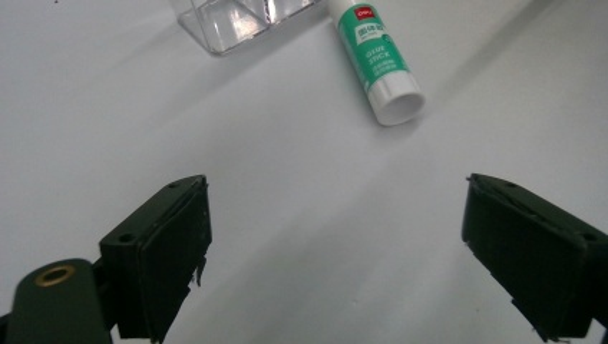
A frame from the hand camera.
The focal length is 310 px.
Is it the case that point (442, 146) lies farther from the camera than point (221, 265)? Yes
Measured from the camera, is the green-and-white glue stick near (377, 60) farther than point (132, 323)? Yes
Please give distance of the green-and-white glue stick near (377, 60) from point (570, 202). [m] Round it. About 0.11 metres
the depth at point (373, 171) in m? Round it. About 0.15 metres
